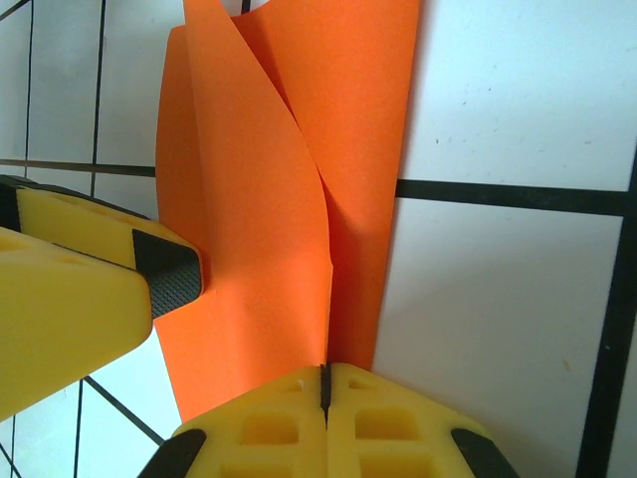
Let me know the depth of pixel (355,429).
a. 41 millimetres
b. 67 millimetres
b.
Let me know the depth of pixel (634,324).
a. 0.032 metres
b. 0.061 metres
b.
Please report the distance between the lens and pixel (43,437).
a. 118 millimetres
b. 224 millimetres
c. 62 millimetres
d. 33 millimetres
b.
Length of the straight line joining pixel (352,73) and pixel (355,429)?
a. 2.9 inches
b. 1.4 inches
a.
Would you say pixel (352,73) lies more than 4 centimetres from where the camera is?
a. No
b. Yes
b.
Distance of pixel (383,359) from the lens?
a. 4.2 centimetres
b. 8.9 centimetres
b.
